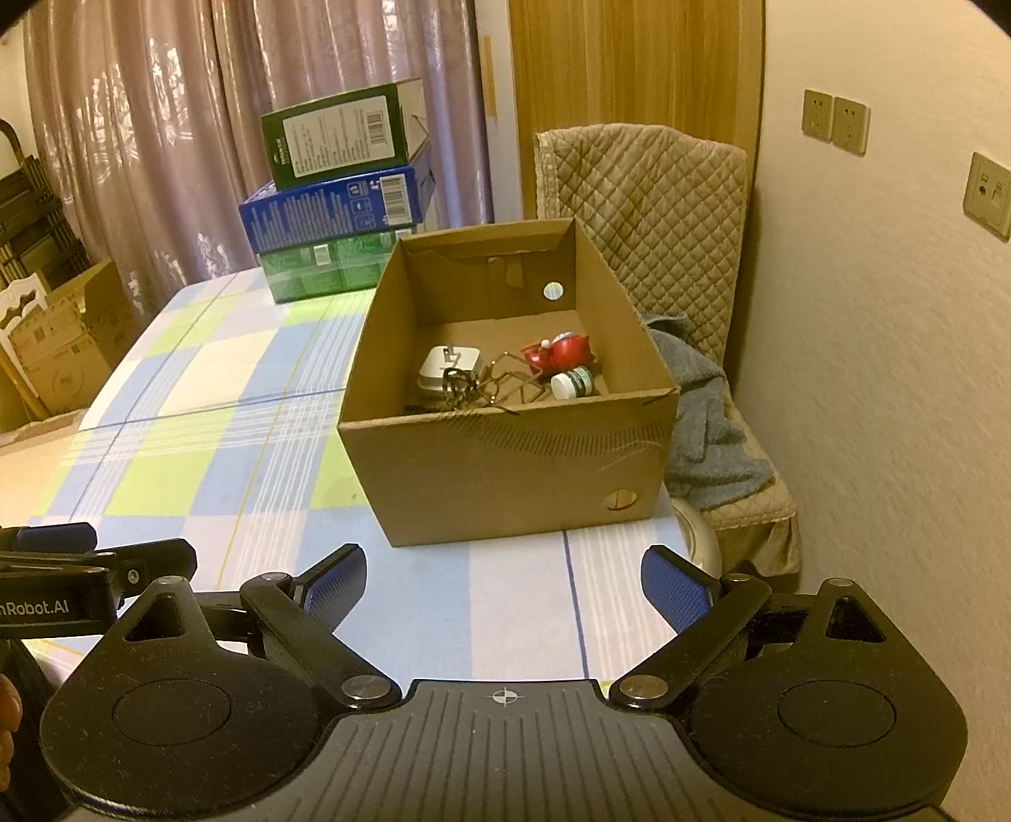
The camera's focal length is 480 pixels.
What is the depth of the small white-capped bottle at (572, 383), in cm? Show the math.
Real span ≈ 4.1 cm
Edges: (551, 389), (593, 379)
Span in pixels = √((593 - 551)² + (389 - 379)²) = 43 px
Distance from the camera = focal length · real span / span in pixels = 480 · 4.1 / 43 = 45.8 cm
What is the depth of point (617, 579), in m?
0.33
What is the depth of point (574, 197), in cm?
76.2
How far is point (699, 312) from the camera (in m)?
0.90
